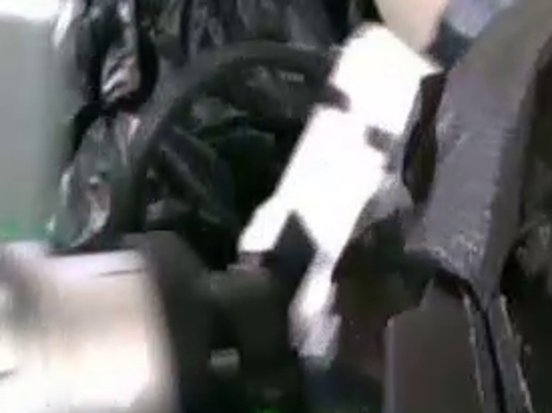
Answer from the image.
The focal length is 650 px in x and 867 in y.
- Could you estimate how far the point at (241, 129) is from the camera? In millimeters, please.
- Roughly 870 mm.
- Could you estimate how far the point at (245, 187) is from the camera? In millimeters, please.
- Roughly 889 mm.
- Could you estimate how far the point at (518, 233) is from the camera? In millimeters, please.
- Roughly 123 mm.
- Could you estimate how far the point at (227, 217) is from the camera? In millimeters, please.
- Roughly 867 mm.
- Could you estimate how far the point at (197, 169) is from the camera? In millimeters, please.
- Roughly 851 mm.
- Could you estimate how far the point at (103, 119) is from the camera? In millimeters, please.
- Roughly 870 mm.
